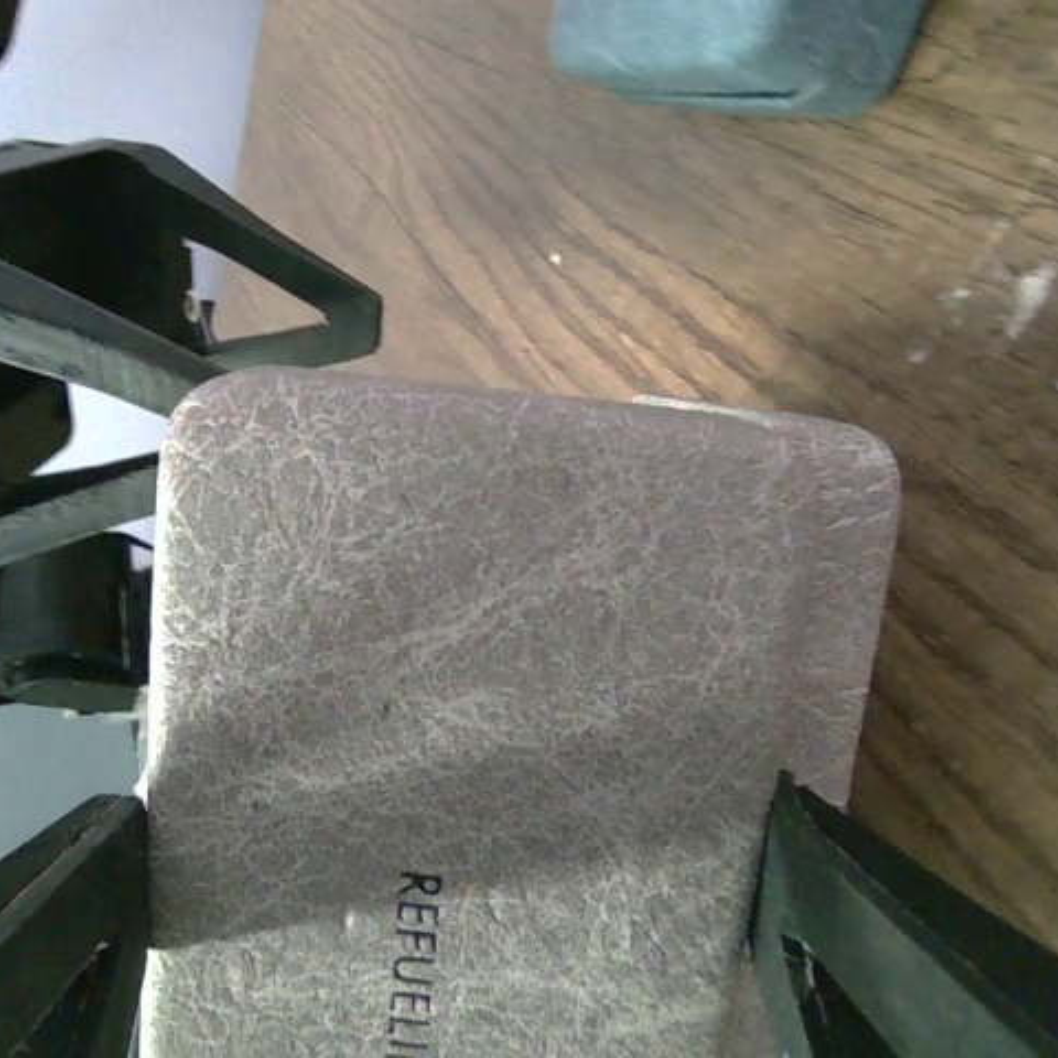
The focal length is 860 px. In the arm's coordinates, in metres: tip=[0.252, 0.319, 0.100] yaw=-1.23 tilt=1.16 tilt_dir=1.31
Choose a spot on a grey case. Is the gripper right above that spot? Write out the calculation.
Grey case: at (499, 651)
Going straight down, the gripper lands at: (448, 839)
Offset right in the picture ≈ 0.015 m
Offset up in the picture ≈ 0.021 m
Picture right, in the arm's axes = (cos(yaw), sin(yaw)) = (cos(-1.23), sin(-1.23)) = (0.334, -0.942)
Picture up, in the arm's axes = (-sin(yaw), cos(yaw)) = (0.942, 0.334)
Move = offset right × picture right + offset up × picture up = 0.015 × (0.334, -0.942) + 0.021 × (0.942, 0.334) = (0.025, -0.007) m
Target = tip + move = (0.252, 0.319) + (0.025, -0.007) = (0.277, 0.312) m
Distance to move = √(0.025² + (-0.007)²) = 0.026 m
Lined up (within 0.02 m)? 0.026 ≥ 0.02, so no
